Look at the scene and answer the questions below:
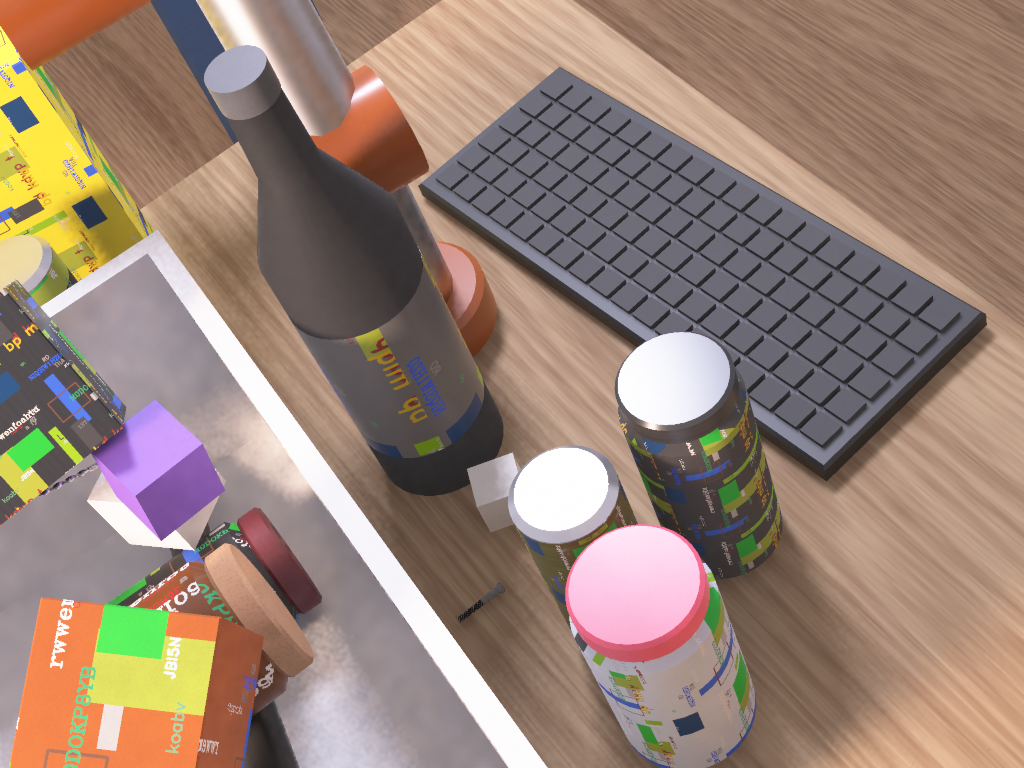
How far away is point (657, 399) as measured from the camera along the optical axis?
75.2 centimetres

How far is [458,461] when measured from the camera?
0.915 m

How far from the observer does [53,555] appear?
0.964m

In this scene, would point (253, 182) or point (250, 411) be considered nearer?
point (250, 411)

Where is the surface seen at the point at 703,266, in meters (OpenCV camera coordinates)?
(0.113, -0.069, 0.957)

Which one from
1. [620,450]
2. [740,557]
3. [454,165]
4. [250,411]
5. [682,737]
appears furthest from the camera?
[454,165]

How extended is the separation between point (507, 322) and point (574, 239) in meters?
0.066

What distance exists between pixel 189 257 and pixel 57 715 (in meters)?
0.518

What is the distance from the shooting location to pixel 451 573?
90.0 cm

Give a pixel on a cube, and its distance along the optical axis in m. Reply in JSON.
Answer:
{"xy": [158, 470], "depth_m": 0.797}

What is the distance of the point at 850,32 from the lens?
90.16 inches

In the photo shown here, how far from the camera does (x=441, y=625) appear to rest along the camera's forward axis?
680mm

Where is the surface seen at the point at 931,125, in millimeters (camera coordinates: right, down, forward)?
(554, -341, 2147)

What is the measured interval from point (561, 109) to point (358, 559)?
33.9cm

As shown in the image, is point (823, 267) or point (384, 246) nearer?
point (384, 246)

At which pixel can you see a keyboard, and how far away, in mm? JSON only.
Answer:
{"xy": [705, 264], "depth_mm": 957}

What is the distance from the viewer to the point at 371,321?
812mm

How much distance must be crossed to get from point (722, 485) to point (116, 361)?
0.348 m

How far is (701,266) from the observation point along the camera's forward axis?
0.957 metres
